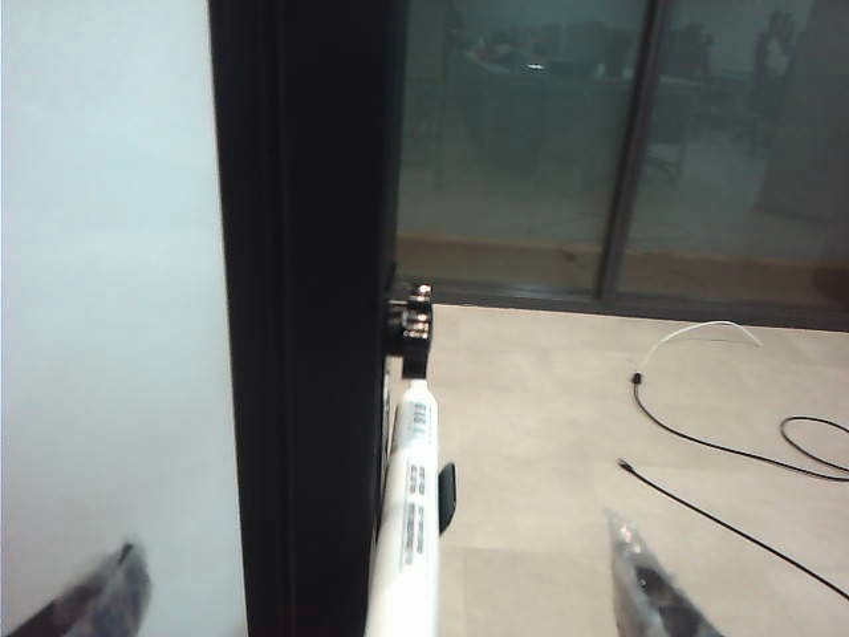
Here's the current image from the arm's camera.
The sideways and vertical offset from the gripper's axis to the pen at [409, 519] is 3 mm to the right and 37 mm down.
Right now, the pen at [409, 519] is 52 mm from the gripper tips.
